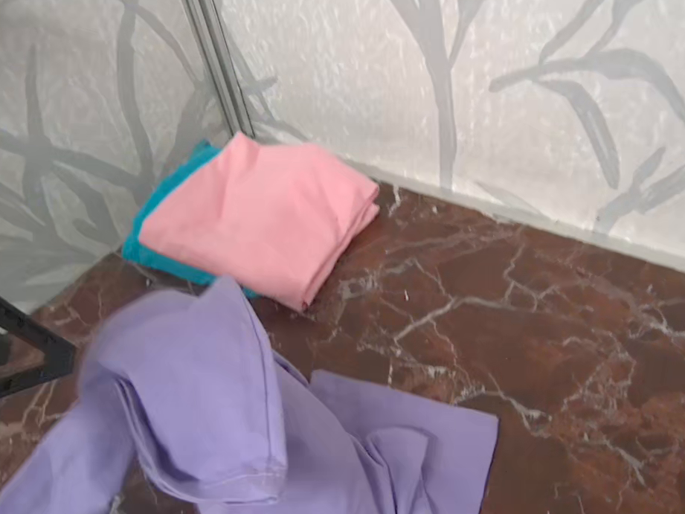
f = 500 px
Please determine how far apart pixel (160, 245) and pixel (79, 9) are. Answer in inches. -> Estimated: 12 in.
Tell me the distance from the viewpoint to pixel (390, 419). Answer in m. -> I'd say 0.44 m.
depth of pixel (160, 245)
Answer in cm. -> About 60 cm from the camera.
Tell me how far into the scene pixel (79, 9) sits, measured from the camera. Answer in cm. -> Maybe 67 cm.
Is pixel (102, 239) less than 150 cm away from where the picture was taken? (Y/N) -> Y
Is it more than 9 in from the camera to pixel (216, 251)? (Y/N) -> Y
